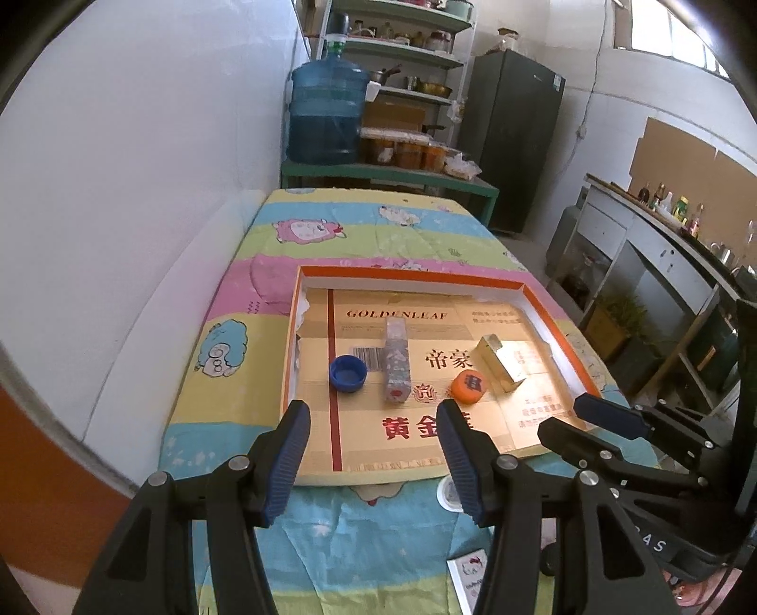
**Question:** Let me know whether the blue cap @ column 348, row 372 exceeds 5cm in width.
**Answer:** no

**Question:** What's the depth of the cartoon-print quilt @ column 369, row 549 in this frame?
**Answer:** ~14.7cm

